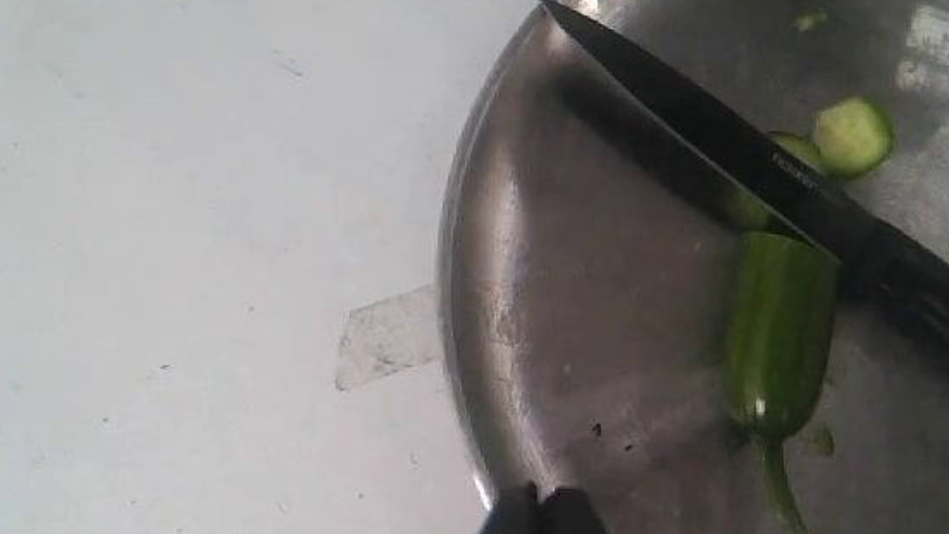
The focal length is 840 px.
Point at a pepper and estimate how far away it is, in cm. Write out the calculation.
Pixel: (786, 286)
Edges: (767, 493), (787, 237)
Apparent size = √((787 - 767)² + (493 - 237)²) = 257 px
Physical size ≈ 7.1 cm
Depth = focal length · physical size / apparent size = 840 · 7.1 / 257 = 23.2 cm
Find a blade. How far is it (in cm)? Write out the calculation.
Pixel: (825, 216)
Edges: (546, 9), (869, 248)
Apparent size = √((869 - 546)² + (248 - 9)²) = 402 px
Physical size ≈ 11.7 cm
Depth = focal length · physical size / apparent size = 840 · 11.7 / 402 = 24.4 cm
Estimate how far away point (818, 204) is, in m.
0.245
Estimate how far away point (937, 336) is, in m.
0.251
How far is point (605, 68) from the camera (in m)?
0.250
